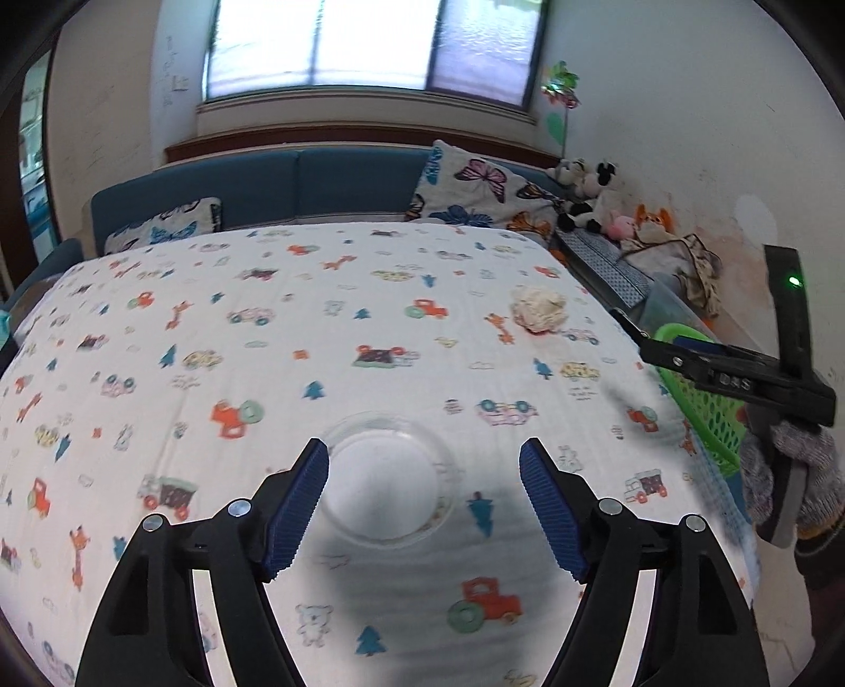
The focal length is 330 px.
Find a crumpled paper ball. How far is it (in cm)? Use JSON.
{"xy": [539, 309], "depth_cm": 32.2}
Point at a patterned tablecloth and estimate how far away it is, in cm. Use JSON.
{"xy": [317, 328], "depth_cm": 30.3}
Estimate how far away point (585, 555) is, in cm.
6.2
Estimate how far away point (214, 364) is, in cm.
25.1
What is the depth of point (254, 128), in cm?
112.4
